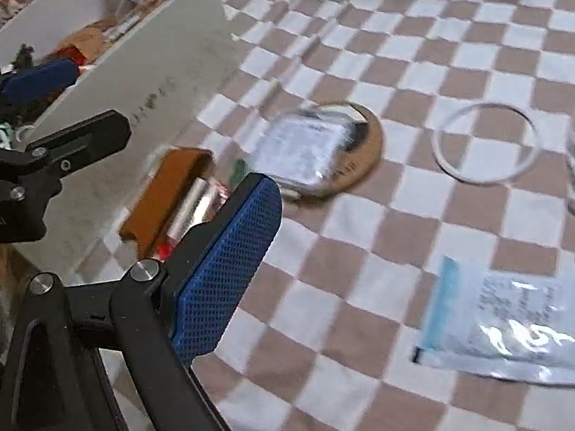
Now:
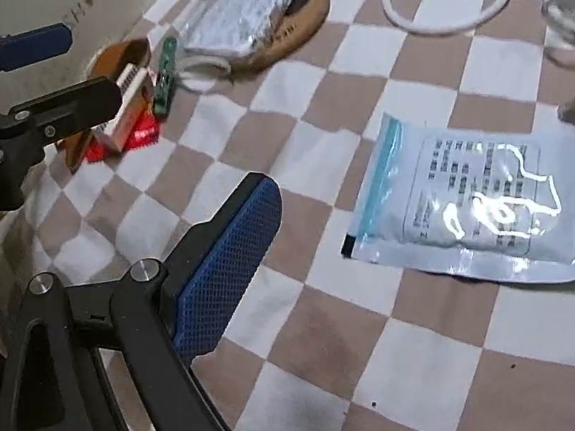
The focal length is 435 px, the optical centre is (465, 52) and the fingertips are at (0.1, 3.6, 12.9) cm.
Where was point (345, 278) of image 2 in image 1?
[414, 377]
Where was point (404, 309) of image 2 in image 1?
[460, 400]
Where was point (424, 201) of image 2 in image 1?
[475, 325]
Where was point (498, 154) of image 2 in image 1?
[531, 293]
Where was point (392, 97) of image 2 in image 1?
[446, 239]
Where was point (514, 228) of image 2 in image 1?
[542, 347]
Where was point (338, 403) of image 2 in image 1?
out of view
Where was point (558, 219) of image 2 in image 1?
[573, 340]
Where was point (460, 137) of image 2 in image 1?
[501, 277]
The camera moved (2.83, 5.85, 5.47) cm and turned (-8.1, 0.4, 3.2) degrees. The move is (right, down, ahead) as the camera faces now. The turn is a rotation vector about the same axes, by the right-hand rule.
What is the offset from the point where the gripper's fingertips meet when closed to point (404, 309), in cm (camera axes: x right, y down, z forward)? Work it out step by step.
Match in image 1: (460, 400)
Lens distortion: too large to triangulate
Depth by eye ≈ 14.3 cm
Right of the camera ≈ -2.3 cm
Down from the camera ≈ 9.7 cm
From the fingertips = (right, down, depth) − fingertips = (-2.3, 9.7, 14.3) − (0.1, 3.6, 12.9) = (-2.4, 6.1, 1.4) cm
Between the fingers? no
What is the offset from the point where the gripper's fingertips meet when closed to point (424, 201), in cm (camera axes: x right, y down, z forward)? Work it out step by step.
Match in image 1: (475, 325)
Lens distortion: too large to triangulate
Depth by eye ≈ 16.8 cm
Right of the camera ≈ -1.7 cm
Down from the camera ≈ 6.0 cm
From the fingertips = (right, down, depth) − fingertips = (-1.7, 6.0, 16.8) − (0.1, 3.6, 12.9) = (-1.8, 2.4, 3.9) cm
Between the fingers? no
